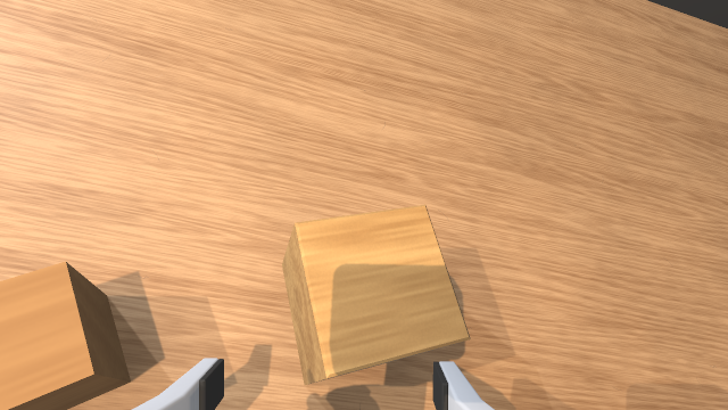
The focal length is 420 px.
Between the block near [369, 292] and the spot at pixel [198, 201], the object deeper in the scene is the spot at pixel [198, 201].
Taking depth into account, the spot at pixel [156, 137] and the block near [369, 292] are 5.6 inches apart.
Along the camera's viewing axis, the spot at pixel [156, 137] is 8.4 inches out.
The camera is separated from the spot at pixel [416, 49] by 11.5 inches.
